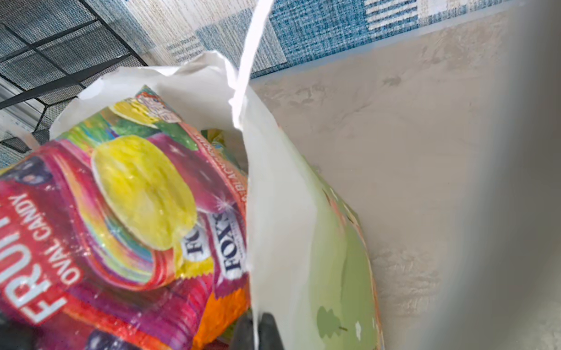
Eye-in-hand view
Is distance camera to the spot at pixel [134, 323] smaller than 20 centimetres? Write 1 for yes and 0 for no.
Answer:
1
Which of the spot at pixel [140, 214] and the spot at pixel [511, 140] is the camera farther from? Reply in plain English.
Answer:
Probably the spot at pixel [511, 140].
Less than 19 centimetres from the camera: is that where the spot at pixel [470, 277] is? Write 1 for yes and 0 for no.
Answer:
0
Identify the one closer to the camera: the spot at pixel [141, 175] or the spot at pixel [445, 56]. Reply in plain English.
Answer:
The spot at pixel [141, 175] is nearer the lens.
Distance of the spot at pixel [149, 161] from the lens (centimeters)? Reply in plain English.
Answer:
The spot at pixel [149, 161] sits about 12.2 centimetres away.
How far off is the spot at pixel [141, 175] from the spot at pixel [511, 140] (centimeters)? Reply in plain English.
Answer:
It comes to 36.4 centimetres.
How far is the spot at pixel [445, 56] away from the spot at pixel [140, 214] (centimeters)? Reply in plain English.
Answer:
Just about 43.2 centimetres.
